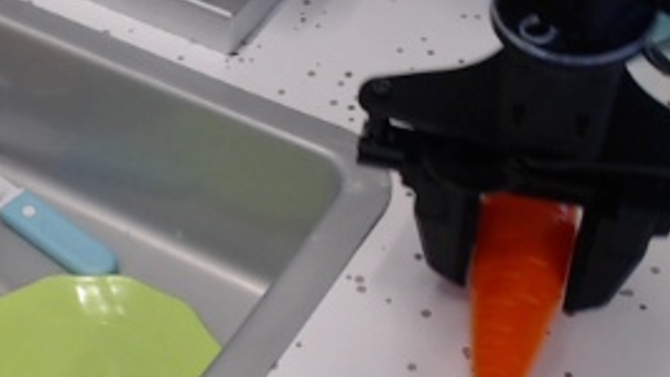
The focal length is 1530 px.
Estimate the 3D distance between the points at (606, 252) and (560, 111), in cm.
5.5
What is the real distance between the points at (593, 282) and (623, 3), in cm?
10.8
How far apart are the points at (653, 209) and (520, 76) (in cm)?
5.8
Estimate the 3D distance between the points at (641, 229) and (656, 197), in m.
0.01
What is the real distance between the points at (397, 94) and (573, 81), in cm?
5.3
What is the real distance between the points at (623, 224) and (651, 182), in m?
0.01
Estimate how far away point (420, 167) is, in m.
0.42
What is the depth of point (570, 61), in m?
0.37
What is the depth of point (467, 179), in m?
0.43
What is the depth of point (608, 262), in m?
0.43
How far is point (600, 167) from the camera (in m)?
0.42
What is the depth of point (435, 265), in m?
0.46
